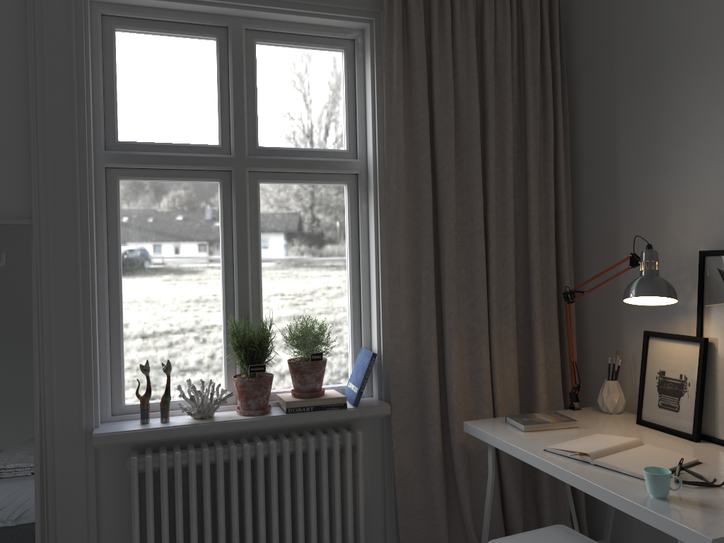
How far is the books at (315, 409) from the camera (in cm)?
244.8
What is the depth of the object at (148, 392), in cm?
225.9
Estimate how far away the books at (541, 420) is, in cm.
226.9
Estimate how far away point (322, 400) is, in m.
2.428
